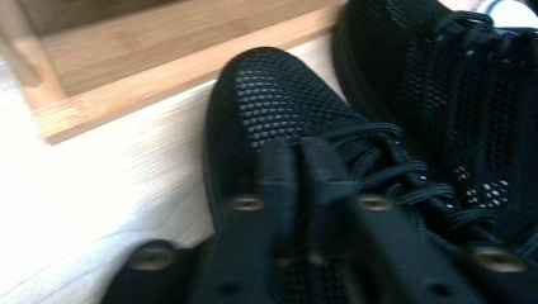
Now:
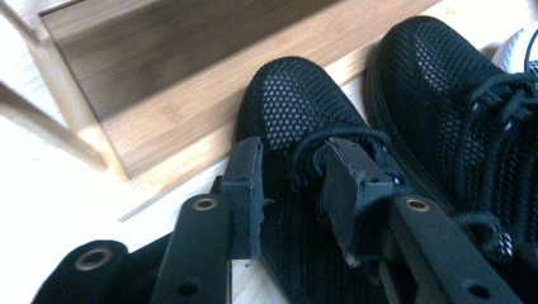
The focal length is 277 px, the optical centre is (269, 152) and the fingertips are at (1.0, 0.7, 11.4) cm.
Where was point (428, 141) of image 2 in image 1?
[393, 80]
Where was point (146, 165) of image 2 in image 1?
[90, 85]
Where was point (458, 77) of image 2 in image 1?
[424, 17]
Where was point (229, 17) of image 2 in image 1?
out of view
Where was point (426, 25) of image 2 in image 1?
out of view
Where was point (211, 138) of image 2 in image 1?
[169, 67]
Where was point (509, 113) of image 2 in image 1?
[470, 39]
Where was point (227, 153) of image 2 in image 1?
[186, 85]
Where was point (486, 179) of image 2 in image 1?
[450, 105]
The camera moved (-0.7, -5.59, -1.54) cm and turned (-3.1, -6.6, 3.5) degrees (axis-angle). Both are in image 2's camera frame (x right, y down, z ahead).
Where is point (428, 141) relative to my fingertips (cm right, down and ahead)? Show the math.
Same point in image 1: (393, 80)
Lens distortion: small
Corrected for the turn = (393, 80) rotated by (3.1, 6.6, -3.5) degrees = (431, 50)
Shift in y = 50 − 141 = -91 px
Pixels from centre = 50 − 152 = -102 px
Depth = (focal length × move down − pixels from centre × move ahead) ÷ shift = (277 × (-5.59) − (-102) × (-1.54)) ÷ (-91) = (-1548.43 − 157.08) ÷ (-91) = -1705.51 ÷ (-91) = 18.7 cm
Right of the camera = (x − centre x) × depth ÷ focal length = (428 − 269) × 18.7 ÷ 277 = 10.7 cm
Down from the camera = (y − centre y) × depth ÷ focal length = (141 − 152) × 18.7 ÷ 277 = -0.7 cm
From the fingertips = (right, down, depth) − fingertips = (10.7, -0.7, 18.7) − (1.0, 0.7, 11.4) = (9.7, -1.4, 7.3) cm
Would the fingertips close on that exact spot? no
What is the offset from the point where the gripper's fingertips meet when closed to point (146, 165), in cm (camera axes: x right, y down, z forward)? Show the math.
Same point in image 1: (90, 85)
Lens distortion: small
Corrected for the turn = (90, 85) rotated by (3.1, 6.6, -3.5) degrees = (126, 83)
Shift in y = 83 − 165 = -82 px
Pixels from centre = 83 − 152 = -69 px
Depth = (focal length × move down − pixels from centre × move ahead) ÷ shift = (277 × (-5.59) − (-69) × (-1.54)) ÷ (-82) = (-1548.43 − 106.26) ÷ (-82) = -1654.69 ÷ (-82) = 20.2 cm
Right of the camera = (x − centre x) × depth ÷ focal length = (146 − 269) × 20.2 ÷ 277 = -9.0 cm
Down from the camera = (y − centre y) × depth ÷ focal length = (165 − 152) × 20.2 ÷ 277 = 0.9 cm
From the fingertips = (right, down, depth) − fingertips = (-9.0, 0.9, 20.2) − (1.0, 0.7, 11.4) = (-10.0, 0.2, 8.8) cm
Would the fingertips close on that exact spot? no
